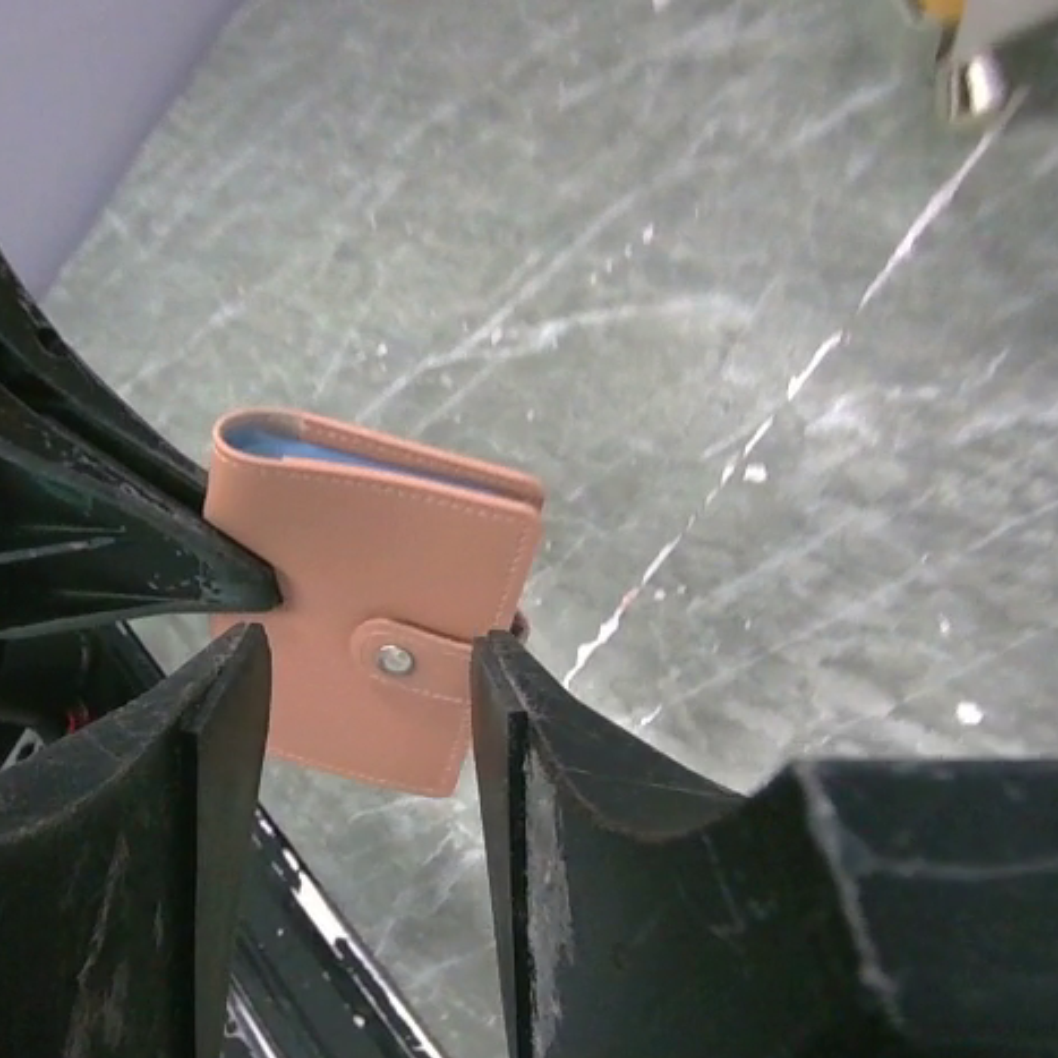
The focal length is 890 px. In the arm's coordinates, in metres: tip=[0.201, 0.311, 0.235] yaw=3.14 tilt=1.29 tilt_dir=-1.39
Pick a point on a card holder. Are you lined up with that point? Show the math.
Card holder: pixel (399, 544)
Spot straight below the gripper: (720, 764)
Gap right in the picture ≈ -0.023 m
Gap up in the picture ≈ 0.034 m
Picture right, in the arm's axes = (cos(yaw), sin(yaw)) = (cos(3.14), sin(3.14)) = (-1.000, 0.002)
Picture up, in the arm's axes = (-sin(yaw), cos(yaw)) = (-0.002, -1.000)
Move = gap right × picture right + gap up × picture up = -0.023 × (-1.000, 0.002) + 0.034 × (-0.002, -1.000) = (0.023, -0.034) m
New position = tip + move = (0.201, 0.311) + (0.023, -0.034) = (0.224, 0.277) m
Length of the move = √(0.023² + (-0.034)²) = 0.041 m
Lined up (within 0.02 m)? 0.041 ≥ 0.02, so no
